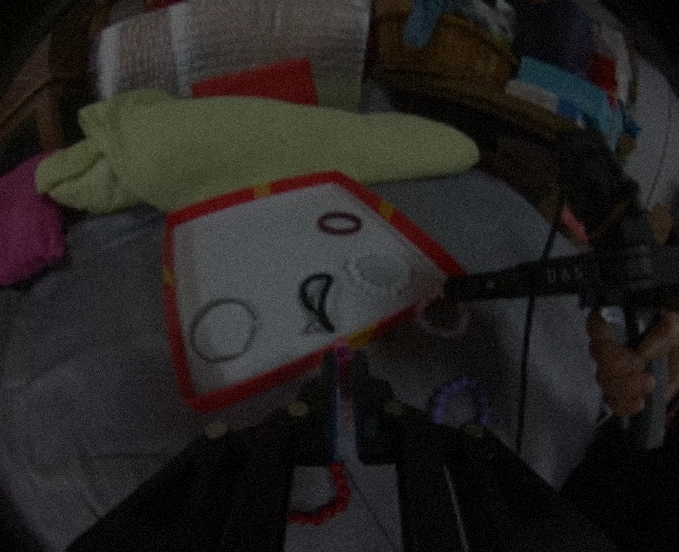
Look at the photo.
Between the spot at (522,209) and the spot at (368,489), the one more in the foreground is the spot at (368,489).
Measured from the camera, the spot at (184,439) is fourteen centimetres away.
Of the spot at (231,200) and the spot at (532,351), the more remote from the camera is the spot at (231,200).
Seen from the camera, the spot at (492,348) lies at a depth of twenty-one centimetres.
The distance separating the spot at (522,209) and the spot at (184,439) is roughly sixty-seven centimetres.
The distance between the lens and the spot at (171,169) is twenty-eight centimetres.
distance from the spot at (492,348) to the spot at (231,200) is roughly thirty-seven centimetres
